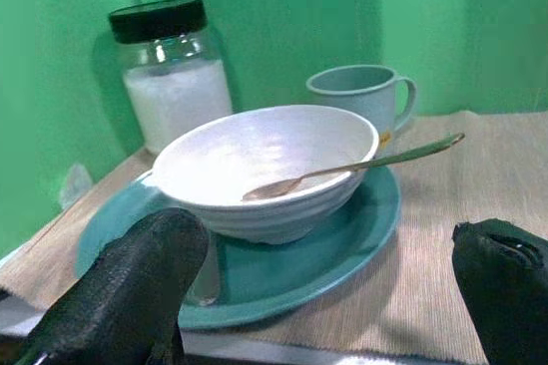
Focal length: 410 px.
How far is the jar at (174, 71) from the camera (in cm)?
42.7
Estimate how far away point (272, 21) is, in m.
0.460
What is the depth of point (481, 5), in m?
0.415
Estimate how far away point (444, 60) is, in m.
0.448
